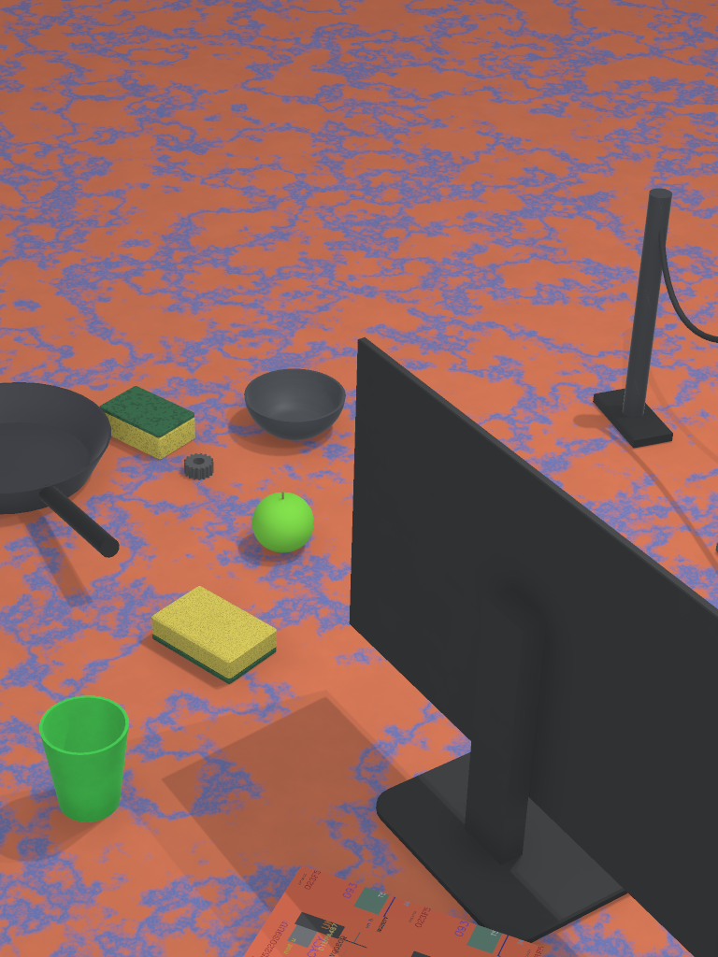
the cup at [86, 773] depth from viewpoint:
5.6 feet
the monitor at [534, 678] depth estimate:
5.3 feet
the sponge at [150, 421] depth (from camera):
7.4 feet
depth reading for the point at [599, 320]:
8.5 feet
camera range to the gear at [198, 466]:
7.3 feet
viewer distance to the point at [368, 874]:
5.6 feet
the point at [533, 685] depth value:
5.3 feet
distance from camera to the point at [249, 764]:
6.0 feet
